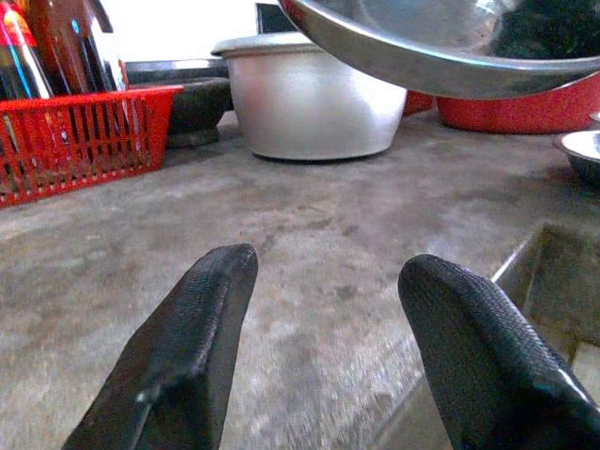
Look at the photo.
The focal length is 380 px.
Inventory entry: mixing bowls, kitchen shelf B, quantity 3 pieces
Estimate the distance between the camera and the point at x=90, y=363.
15.5 cm
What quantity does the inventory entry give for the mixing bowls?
The entry gives a quantity of 3 pieces.
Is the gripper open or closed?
The gripper is open.
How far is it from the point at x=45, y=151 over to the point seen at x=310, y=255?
28.2 cm
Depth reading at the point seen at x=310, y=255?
22.5 cm
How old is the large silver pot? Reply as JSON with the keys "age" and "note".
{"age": null, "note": "The age of the pot can't be told from the photo."}
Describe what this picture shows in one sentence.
Two dark gripper fingers reach over a grey concrete-like counter that holds a red plastic basket of bottles, a large silver pot, and other metal and red containers.
